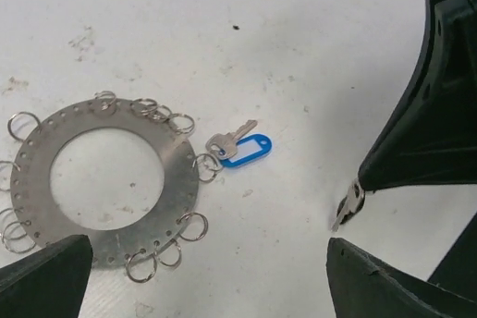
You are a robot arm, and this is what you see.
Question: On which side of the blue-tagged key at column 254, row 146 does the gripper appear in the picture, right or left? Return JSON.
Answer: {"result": "left"}

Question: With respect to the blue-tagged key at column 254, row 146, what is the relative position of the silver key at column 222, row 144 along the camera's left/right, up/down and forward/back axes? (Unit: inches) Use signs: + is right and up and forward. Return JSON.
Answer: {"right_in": -1.1, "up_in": 0.0, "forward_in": -0.2}

